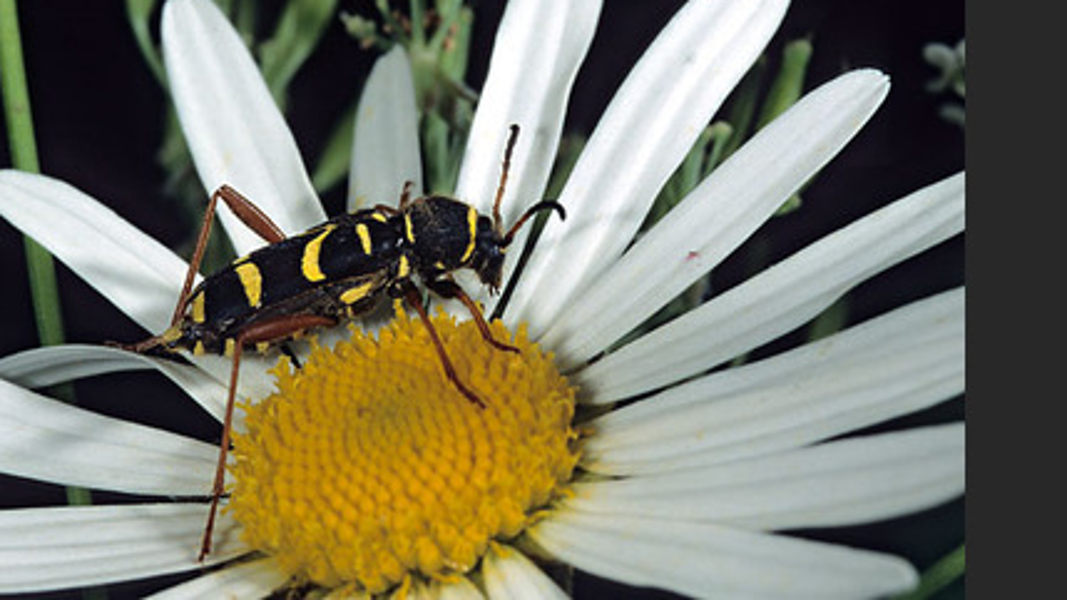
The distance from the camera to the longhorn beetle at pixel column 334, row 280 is 9.3 cm.
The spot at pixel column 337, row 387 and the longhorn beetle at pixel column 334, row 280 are 0.4 cm apart.
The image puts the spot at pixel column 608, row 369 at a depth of 9.4 cm.
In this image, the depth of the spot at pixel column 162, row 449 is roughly 9.7 cm.
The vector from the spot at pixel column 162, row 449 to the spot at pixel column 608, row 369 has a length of 1.6 cm.
